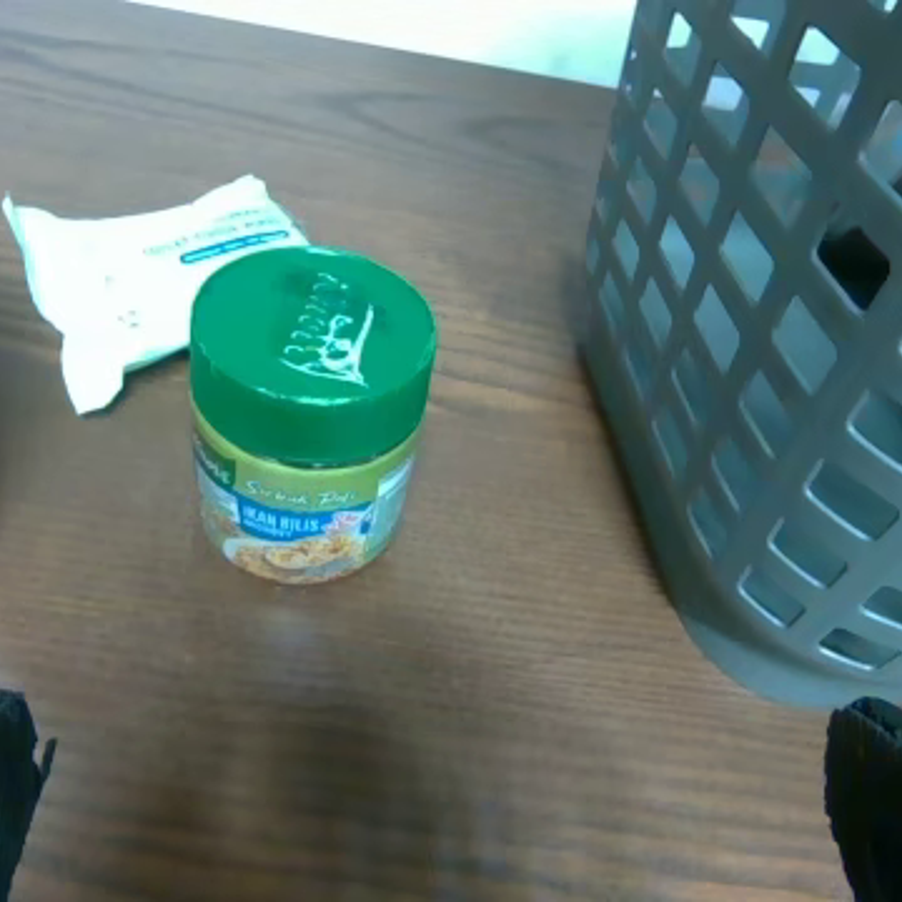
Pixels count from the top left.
Operator: Suppose two grippers wait at opposite side edges of the image. Which one, right or left, has the longer reach to the green-lidded jar?
Robot: right
Operator: Sweeping across the image from its left edge, which of the green-lidded jar or the white packet at pixel (116, 271) would the gripper draw level with first?
Robot: the white packet
